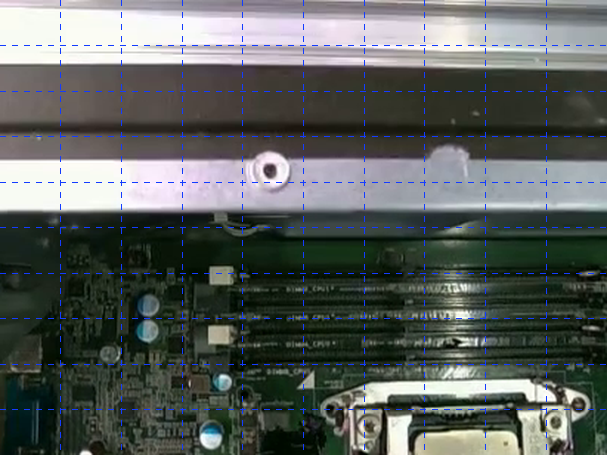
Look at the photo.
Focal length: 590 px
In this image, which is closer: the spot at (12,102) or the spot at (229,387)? the spot at (12,102)
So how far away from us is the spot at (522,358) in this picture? approx. 232 mm
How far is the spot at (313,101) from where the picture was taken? approx. 75 mm
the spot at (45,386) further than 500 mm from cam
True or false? false
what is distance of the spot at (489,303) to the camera approx. 232 mm
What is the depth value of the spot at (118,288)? approx. 217 mm
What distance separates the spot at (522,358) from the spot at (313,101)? approx. 189 mm
